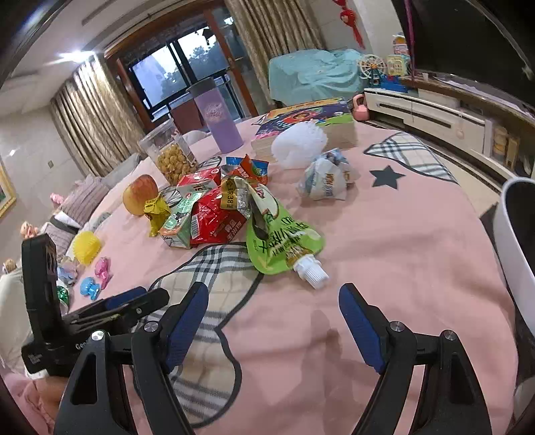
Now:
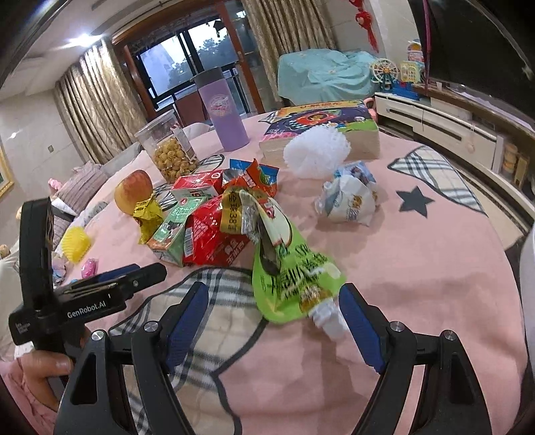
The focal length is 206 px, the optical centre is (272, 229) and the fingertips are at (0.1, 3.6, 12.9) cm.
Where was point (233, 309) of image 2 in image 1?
[233, 273]
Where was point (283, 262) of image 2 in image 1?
[270, 226]
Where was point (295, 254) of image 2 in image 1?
[280, 222]
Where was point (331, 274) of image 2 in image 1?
[311, 236]
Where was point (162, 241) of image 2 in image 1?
[171, 228]
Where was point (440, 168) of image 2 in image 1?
[413, 149]
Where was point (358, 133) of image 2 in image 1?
[337, 126]
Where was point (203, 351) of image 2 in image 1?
[209, 310]
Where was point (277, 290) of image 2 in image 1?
[266, 249]
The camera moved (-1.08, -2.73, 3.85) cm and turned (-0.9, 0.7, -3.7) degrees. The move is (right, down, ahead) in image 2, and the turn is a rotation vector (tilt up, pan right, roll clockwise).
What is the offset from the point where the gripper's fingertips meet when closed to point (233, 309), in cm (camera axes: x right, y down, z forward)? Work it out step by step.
Match in image 1: (233, 273)
Lens distortion: too large to triangulate
Depth ≈ 15.4 cm
Right of the camera ≈ -3.1 cm
Down from the camera ≈ 6.4 cm
From the fingertips = (right, down, depth) - fingertips = (-3.1, 6.4, 15.4) - (0.1, 3.6, 12.9) = (-3.2, 2.8, 2.5) cm
Between the fingers? no
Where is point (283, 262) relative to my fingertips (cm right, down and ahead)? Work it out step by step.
Match in image 1: (270, 226)
Lens distortion: small
With the camera's turn undone = (270, 226) rotated by (0.9, -0.7, 3.7) degrees = (268, 223)
Disparity in y = 223 - 262 = -39 px
Pixels from centre = 223 - 229 = -6 px
Depth = (focal length · move down - pixels from centre · move ahead) / disparity = (206 · (-2.73) - (-6) · 3.85) / (-39) = (-562.38 - (-23.1)) / (-39) = -539.28 / (-39) = 13.8 cm
Right of the camera = (x - centre x) · depth / focal length = (283 - 272) · 13.8 / 206 = 0.7 cm
Down from the camera = (y - centre y) · depth / focal length = (262 - 229) · 13.8 / 206 = 2.2 cm
From the fingertips = (right, down, depth) - fingertips = (0.7, 2.2, 13.8) - (0.1, 3.6, 12.9) = (0.6, -1.4, 0.9) cm
Between the fingers? maybe
